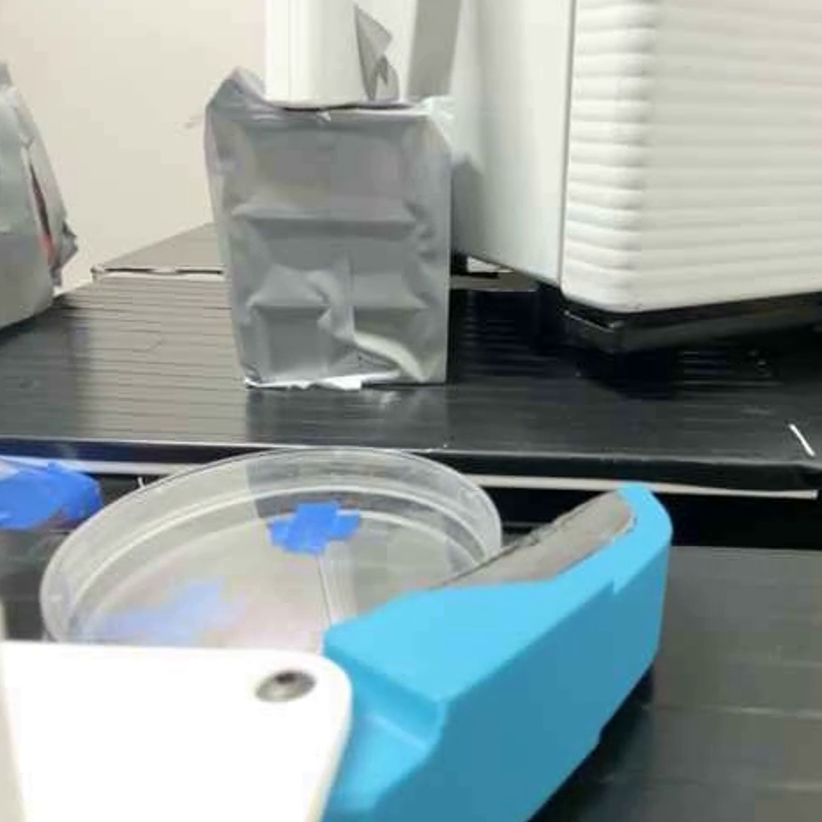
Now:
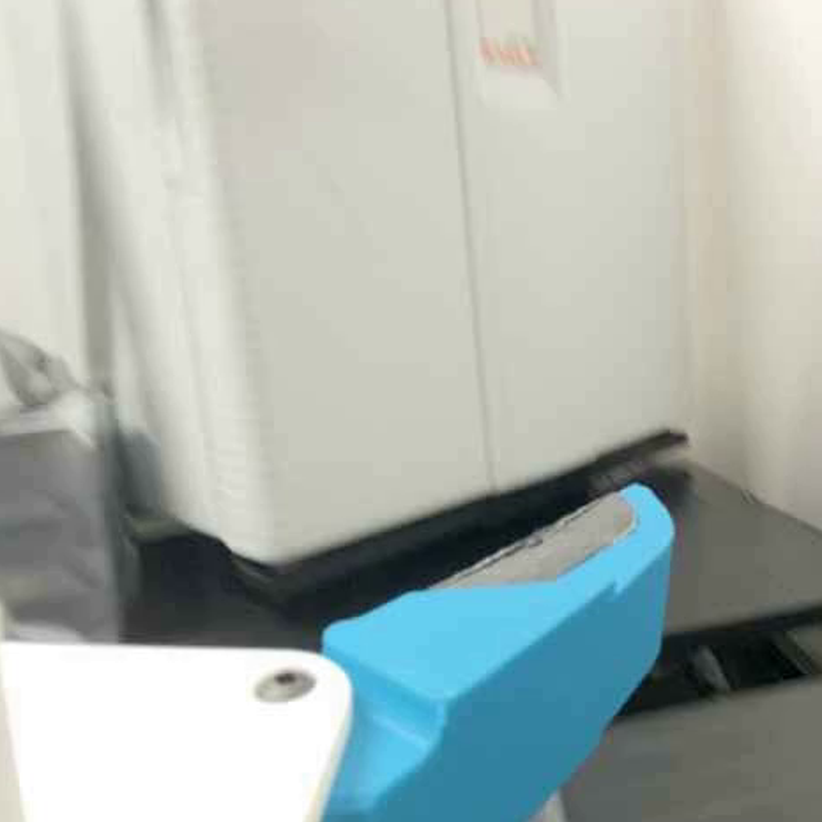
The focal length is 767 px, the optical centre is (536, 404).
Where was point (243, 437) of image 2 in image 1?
[615, 161]
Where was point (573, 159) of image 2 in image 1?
out of view
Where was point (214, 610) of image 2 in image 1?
[523, 360]
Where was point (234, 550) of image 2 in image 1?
[570, 297]
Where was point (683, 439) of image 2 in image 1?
out of view
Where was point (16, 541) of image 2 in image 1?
[367, 241]
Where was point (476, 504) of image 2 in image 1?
[817, 302]
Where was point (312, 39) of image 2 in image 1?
out of view
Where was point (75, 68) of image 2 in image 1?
out of view
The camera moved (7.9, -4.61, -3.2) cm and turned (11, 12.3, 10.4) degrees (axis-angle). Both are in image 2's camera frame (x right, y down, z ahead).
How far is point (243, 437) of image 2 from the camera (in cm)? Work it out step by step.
Match in image 1: (615, 161)
Lens distortion: small
With the camera's turn undone = (615, 161) rotated by (-11, -12.3, -10.4) degrees = (420, 319)
Disparity in x = 420 - 243 = 177 px
Pixels from centre = 420 - 536 = -116 px
Depth = (focal length * move right - pixels from centre * move ahead) / disparity = (767 * 7.9 - (-116) * (-3.2)) / 177 = (6059.3 - 371.2) / 177 = 5688.1 / 177 = 32.1 cm
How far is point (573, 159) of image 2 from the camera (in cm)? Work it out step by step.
Match in image 1: out of view, so can't triangulate
Depth by eye ≈ 43.3 cm
